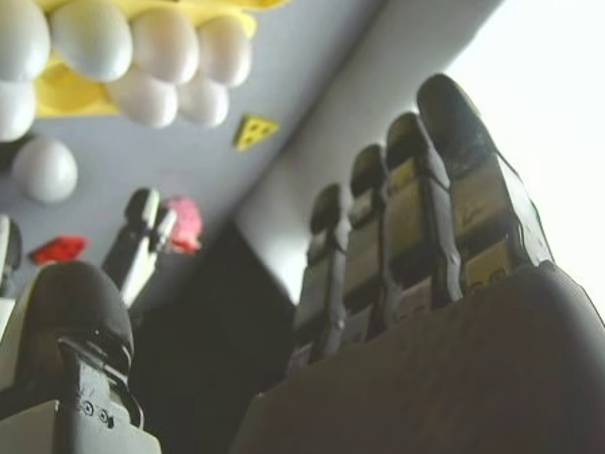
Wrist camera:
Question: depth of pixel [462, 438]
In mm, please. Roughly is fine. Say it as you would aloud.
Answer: fifty-seven millimetres

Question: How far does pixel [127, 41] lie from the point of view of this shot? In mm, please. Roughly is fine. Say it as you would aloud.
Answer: two hundred thirty-eight millimetres

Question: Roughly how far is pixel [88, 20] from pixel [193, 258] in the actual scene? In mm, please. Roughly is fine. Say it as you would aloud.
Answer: four hundred ninety-nine millimetres

